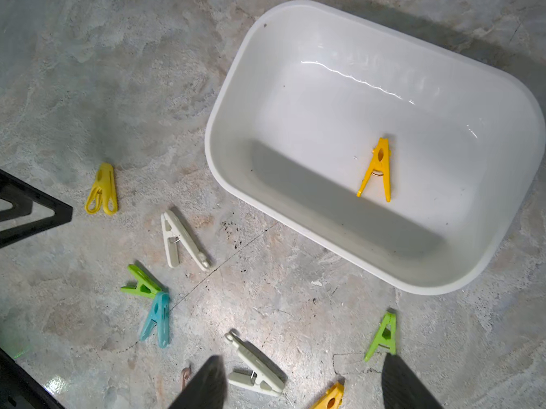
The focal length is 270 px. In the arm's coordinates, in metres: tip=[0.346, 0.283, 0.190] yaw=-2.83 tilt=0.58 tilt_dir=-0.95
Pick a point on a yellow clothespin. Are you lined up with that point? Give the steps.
Yellow clothespin: at (378, 166)
Going straight down, the gripper lands at: (334, 286)
Gap right in the picture ≈ 0.043 m
Gap up in the picture ≈ 0.109 m
Picture right, in the arm's axes = (cos(yaw), sin(yaw)) = (cos(-2.83), sin(-2.83)) = (-0.952, -0.307)
Picture up, in the arm's axes = (-sin(yaw), cos(yaw)) = (0.307, -0.952)
Move = gap right × picture right + gap up × picture up = 0.043 × (-0.952, -0.307) + 0.109 × (0.307, -0.952) = (-0.007, -0.117) m
New position = tip + move = (0.346, 0.283) + (-0.007, -0.117) = (0.339, 0.166) m
Distance to move = √((-0.007)² + (-0.117)²) = 0.117 m
Lined up (within 0.02 m)? 0.117 ≥ 0.02, so no
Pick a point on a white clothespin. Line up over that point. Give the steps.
White clothespin: at (175, 234)
Going straight down, the gripper lands at: (334, 286)
Gap right in the picture ≈ -0.173 m
Gap up in the picture ≈ 0.047 m
Picture right, in the arm's axes = (cos(yaw), sin(yaw)) = (cos(-2.83), sin(-2.83)) = (-0.952, -0.307)
Picture up, in the arm's axes = (-sin(yaw), cos(yaw)) = (0.307, -0.952)
Move = gap right × picture right + gap up × picture up = -0.173 × (-0.952, -0.307) + 0.047 × (0.307, -0.952) = (0.179, 0.008) m
New position = tip + move = (0.346, 0.283) + (0.179, 0.008) = (0.525, 0.291) m
Distance to move = √(0.179² + 0.008²) = 0.179 m
Lined up before the move (within 0.02 m)? 0.179 ≥ 0.02, so no
